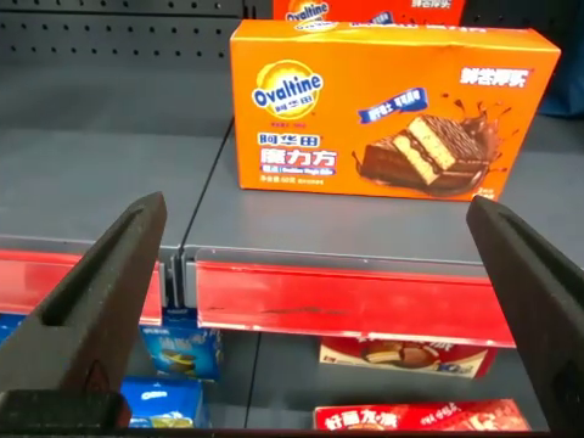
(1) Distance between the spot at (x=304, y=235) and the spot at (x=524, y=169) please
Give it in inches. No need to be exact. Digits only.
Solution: 7
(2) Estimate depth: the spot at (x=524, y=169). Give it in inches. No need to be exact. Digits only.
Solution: 11
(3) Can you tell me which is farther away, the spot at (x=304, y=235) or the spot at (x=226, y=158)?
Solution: spot at (x=226, y=158)
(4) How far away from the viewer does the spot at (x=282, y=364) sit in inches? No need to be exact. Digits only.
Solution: 23
